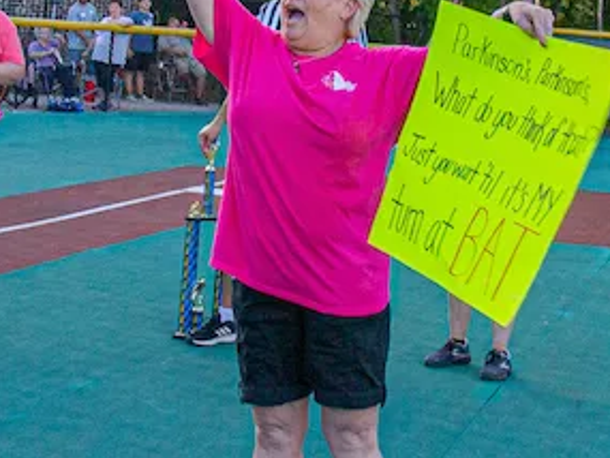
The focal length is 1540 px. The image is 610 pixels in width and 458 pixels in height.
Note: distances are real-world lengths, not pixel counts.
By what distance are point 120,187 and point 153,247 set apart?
3566mm

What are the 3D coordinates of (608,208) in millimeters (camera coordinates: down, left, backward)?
(-207, -3108, -15657)

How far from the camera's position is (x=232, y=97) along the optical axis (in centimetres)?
440

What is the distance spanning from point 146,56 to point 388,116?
75.7ft

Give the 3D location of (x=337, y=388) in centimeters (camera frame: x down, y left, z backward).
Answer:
(44, -9, -432)

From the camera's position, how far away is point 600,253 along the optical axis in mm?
12388

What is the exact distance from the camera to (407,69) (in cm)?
448

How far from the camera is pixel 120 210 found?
1296 cm

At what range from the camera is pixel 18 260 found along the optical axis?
1023 centimetres

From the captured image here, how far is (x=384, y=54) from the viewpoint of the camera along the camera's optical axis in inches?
177

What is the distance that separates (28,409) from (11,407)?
76 millimetres

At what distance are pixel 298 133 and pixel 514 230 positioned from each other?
27.4 inches

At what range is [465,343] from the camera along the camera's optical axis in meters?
7.99

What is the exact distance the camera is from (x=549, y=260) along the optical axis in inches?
463

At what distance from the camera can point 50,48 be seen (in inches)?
916

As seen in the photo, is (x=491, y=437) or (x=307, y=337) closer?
(x=307, y=337)

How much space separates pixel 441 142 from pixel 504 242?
0.34 meters

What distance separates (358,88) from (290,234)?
46 centimetres

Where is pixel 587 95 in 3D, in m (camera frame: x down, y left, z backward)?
(-0.39, -0.82, -4.44)

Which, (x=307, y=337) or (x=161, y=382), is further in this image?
(x=161, y=382)
